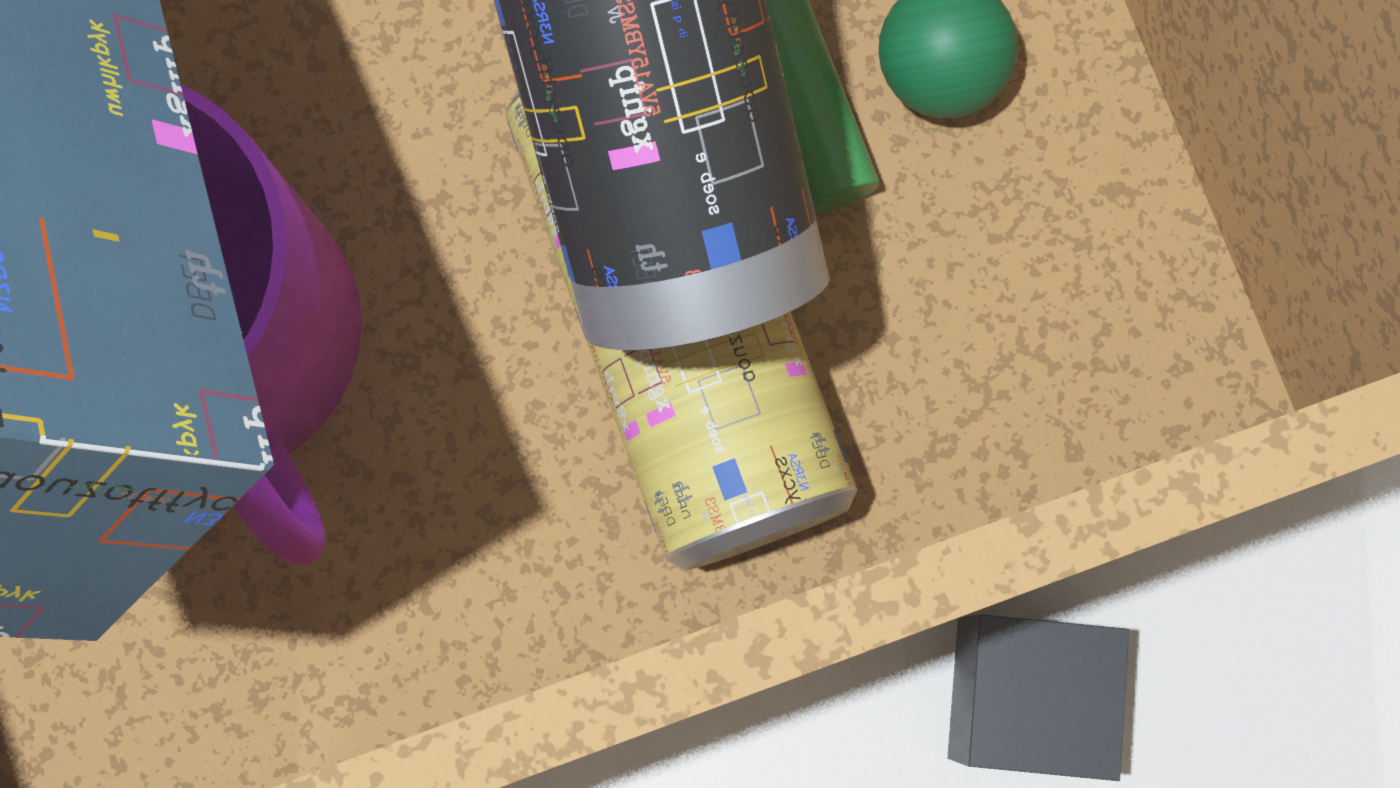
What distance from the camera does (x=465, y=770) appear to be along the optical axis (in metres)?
0.33

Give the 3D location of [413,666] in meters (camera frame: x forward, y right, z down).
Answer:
(0.493, -0.078, 0.074)

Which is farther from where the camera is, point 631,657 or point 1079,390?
point 1079,390

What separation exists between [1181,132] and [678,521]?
18.6 centimetres

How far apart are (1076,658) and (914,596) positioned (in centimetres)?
14.4

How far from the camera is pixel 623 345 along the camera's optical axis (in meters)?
0.41

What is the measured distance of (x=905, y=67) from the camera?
1.601 ft

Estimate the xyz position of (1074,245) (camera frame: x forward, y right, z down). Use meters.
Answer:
(0.512, 0.105, -0.042)

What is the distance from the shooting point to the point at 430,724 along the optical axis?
0.49m

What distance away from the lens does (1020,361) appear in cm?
50.7

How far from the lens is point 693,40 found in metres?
0.38

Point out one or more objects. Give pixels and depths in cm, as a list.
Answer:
- block (1039, 696): 45.9 cm

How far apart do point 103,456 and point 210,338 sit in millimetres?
36

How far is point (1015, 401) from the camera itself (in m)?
0.51

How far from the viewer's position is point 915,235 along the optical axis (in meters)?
0.51

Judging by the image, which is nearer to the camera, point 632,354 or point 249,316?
point 632,354

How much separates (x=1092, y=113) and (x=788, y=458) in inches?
5.78

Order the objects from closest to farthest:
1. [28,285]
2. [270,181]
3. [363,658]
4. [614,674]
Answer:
[28,285] < [614,674] < [270,181] < [363,658]
